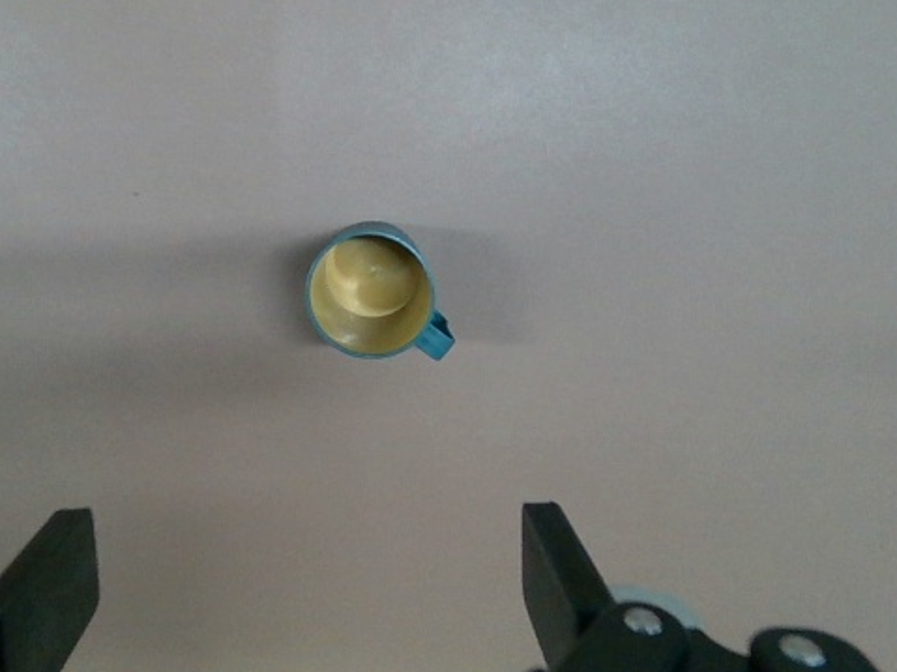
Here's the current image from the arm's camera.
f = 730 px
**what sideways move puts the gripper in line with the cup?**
2.2 centimetres right

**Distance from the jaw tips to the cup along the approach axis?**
38.9 centimetres

